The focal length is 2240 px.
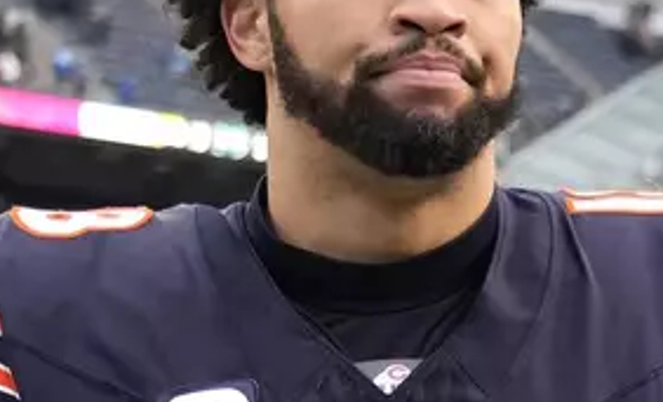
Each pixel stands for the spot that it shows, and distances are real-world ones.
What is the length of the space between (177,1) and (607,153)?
101 ft

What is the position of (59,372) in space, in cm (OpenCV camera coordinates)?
(-27, 17, 228)

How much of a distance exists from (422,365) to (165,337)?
27 cm

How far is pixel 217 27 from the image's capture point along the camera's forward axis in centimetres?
264

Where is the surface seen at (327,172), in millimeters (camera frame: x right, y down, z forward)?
(-4, -29, 2338)

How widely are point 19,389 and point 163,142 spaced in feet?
81.1

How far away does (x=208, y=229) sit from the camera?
246 centimetres

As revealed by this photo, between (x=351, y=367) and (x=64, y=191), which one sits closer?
(x=351, y=367)

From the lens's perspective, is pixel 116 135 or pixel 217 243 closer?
pixel 217 243

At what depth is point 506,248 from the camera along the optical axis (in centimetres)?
236

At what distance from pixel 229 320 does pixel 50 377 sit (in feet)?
0.63

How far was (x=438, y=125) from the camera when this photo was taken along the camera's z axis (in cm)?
221

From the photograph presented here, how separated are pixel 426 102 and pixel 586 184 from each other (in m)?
30.4

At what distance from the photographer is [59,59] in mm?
27704

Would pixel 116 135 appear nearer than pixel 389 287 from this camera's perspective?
No

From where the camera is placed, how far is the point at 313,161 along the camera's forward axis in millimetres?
2350

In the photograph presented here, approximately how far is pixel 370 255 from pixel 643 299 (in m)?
0.29

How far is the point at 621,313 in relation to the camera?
2.31 metres

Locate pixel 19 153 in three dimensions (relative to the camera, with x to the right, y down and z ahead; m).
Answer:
(-3.81, -0.58, 27.64)

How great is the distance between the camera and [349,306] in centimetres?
232

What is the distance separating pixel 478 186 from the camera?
7.65ft
